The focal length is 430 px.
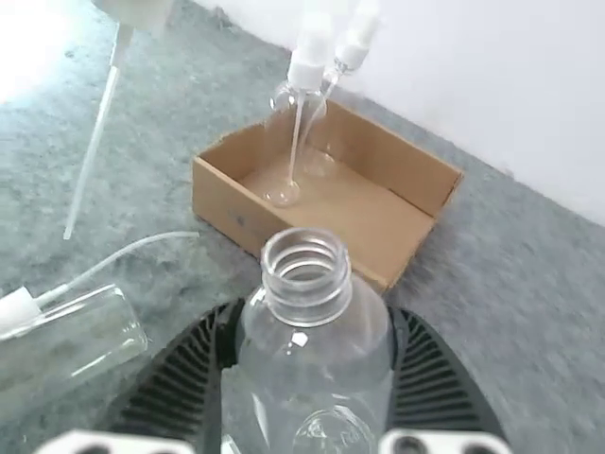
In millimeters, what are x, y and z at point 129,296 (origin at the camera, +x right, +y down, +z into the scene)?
(-116, 44, 274)

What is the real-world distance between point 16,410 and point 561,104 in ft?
1.670

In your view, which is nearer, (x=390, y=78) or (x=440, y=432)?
(x=440, y=432)

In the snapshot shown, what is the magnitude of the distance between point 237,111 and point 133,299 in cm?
24.4

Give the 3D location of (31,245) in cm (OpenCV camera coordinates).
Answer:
(-18.5, 1.2, 28.3)

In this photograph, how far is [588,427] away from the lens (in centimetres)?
29.5

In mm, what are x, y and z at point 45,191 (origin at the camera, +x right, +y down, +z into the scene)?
(-196, -27, 316)

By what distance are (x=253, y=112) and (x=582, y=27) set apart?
322mm

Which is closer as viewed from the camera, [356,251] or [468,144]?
[356,251]

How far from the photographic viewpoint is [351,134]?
400 millimetres

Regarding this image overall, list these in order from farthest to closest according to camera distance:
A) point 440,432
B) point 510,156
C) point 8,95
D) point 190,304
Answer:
1. point 510,156
2. point 8,95
3. point 190,304
4. point 440,432

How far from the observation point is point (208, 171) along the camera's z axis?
0.957 ft

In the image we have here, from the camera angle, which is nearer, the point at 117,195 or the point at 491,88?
the point at 117,195

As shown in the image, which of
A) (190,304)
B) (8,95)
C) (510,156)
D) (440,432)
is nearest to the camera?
(440,432)

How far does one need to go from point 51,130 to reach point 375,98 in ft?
1.174

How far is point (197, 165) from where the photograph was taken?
0.969 ft

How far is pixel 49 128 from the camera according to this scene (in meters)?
0.363

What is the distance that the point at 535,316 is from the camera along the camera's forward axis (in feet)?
1.163

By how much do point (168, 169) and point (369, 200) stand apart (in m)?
0.180

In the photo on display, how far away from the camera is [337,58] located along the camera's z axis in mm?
332

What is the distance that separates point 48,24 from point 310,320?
1.780 feet

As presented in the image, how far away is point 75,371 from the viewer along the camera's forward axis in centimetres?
23.7

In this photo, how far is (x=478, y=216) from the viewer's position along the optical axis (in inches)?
16.82
